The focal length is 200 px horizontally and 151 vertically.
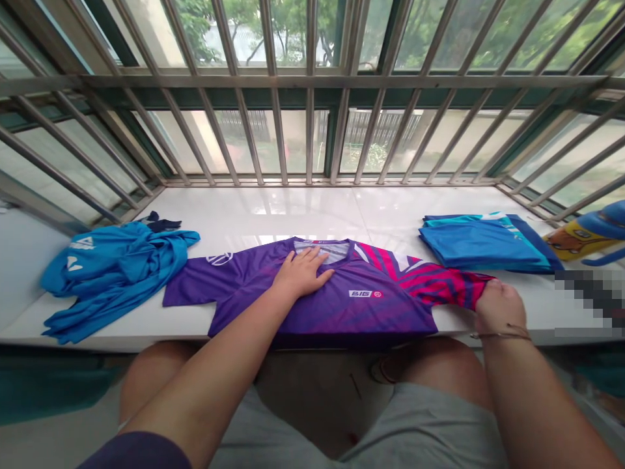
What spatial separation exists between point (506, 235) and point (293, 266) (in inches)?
21.99

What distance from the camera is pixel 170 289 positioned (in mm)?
484

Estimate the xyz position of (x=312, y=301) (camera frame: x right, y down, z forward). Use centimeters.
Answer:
(-0.1, 20.4, 47.6)

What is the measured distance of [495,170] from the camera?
2.890ft

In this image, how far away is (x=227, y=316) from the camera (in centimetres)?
44.3

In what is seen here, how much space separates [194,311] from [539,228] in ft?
3.613

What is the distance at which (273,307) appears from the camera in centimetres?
36.5

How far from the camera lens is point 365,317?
44.8 centimetres

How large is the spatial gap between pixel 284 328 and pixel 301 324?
35 mm

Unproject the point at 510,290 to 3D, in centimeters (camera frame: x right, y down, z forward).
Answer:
(39.0, 14.4, 41.3)

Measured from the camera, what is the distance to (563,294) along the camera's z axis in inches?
23.74

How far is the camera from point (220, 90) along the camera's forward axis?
54.8cm

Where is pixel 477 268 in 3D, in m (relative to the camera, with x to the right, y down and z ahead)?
(0.414, 0.112, 0.521)

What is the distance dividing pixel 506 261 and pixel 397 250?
23.8 centimetres

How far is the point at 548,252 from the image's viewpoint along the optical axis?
0.532 metres

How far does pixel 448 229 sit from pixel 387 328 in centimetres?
38.4

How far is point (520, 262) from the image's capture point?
49.7 cm
